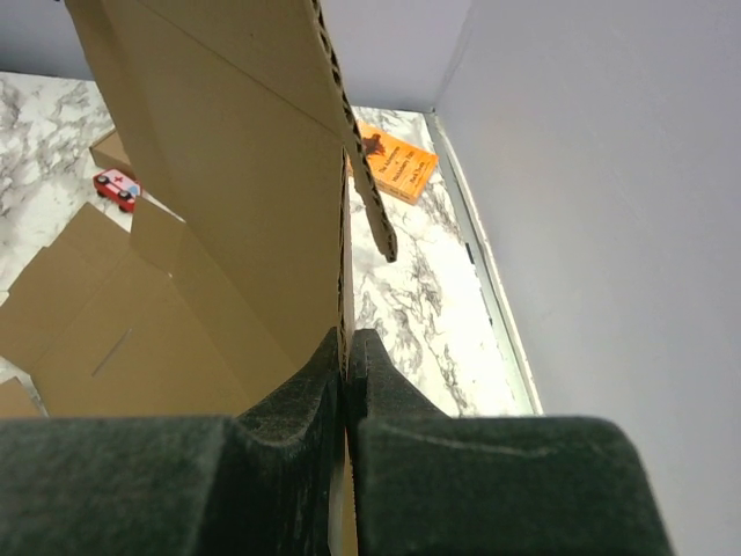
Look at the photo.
The gripper needs to line up with the cardboard at (16, 404); what side-to-side move does that take? left 12.4 inches
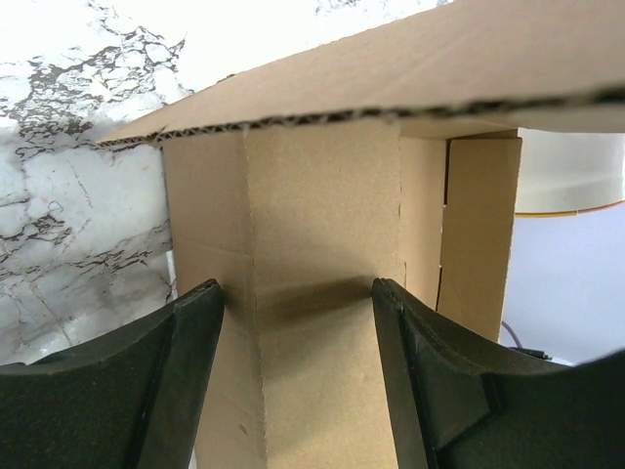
The gripper needs to line up with the brown cardboard box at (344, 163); what side-to-side move does that take? right 0.7 inches
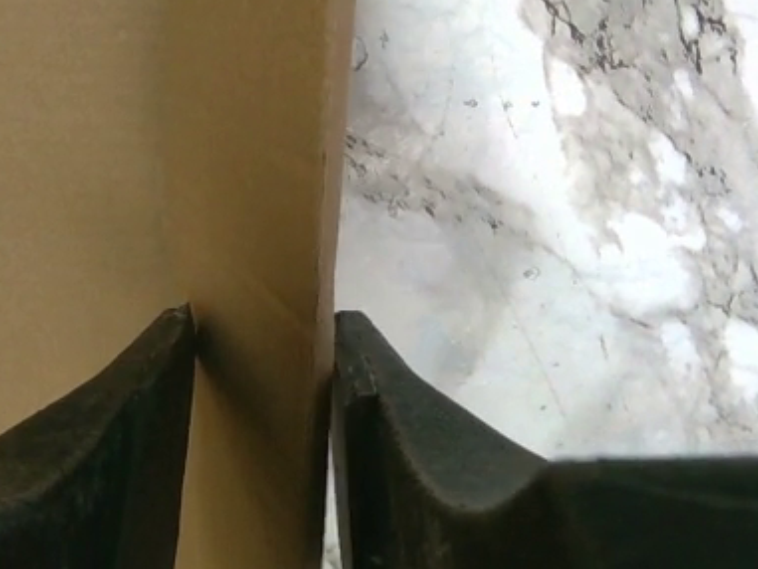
The gripper needs to line up with the box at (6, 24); what side-to-side move does that take? left 1.9 inches
